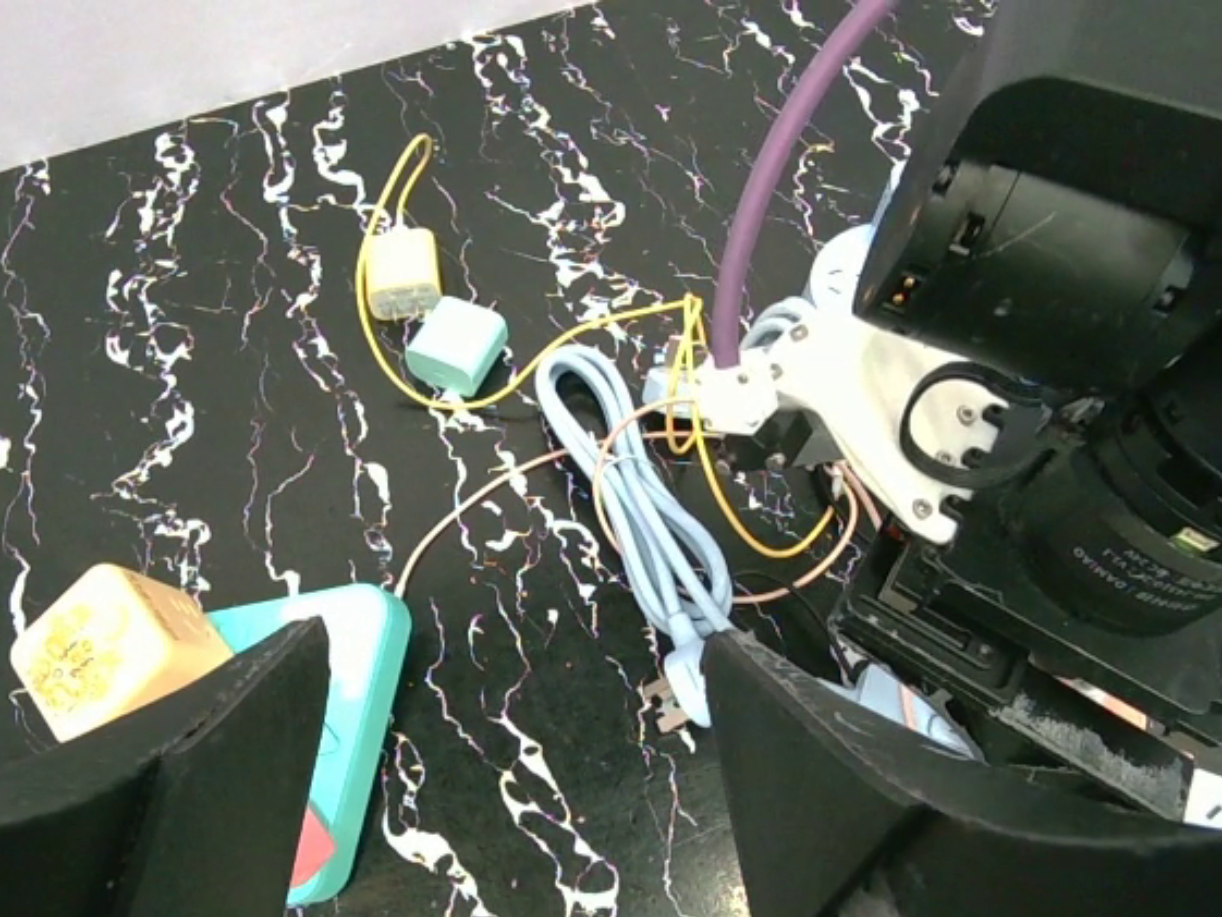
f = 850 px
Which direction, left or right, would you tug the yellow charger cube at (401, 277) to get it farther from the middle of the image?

Left.

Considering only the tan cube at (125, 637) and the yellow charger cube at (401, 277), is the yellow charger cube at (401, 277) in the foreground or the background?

The background.

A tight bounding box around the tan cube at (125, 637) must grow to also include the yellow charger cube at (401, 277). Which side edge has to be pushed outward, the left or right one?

Right.

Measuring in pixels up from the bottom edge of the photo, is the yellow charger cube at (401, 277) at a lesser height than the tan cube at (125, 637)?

No.

